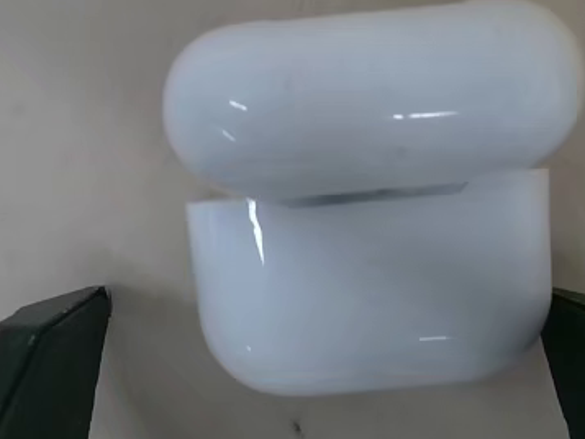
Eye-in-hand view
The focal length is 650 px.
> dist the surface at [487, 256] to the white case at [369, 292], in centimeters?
1.6 centimeters
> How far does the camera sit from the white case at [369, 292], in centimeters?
8.3 centimeters
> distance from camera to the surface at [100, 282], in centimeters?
9.8 centimeters
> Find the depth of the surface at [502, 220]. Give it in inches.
3.3 inches
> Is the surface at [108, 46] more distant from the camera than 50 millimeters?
Yes
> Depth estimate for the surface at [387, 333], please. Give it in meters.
0.084 meters
